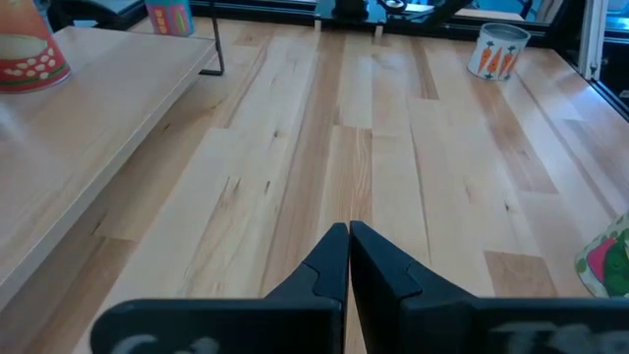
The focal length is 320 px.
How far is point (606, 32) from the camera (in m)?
0.531
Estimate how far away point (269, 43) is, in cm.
49.4
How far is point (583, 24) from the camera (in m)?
0.485
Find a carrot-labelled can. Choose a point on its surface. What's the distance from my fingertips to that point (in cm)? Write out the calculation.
Where the fingertips would meet: pixel (347, 235), depth ≈ 11.0 cm
Carrot-labelled can: pixel (499, 49), depth ≈ 42.1 cm
Forward = object depth − fingertip depth = 42.1 − 11.0 = 31.1 cm
Right of the fingertips ≈ 23.3 cm
Down from the fingertips ≈ -19.3 cm
Total distance = √(forward² + right² + down²) = √(31.1² + 23.3² + (-19.3)²) = 43.4 cm
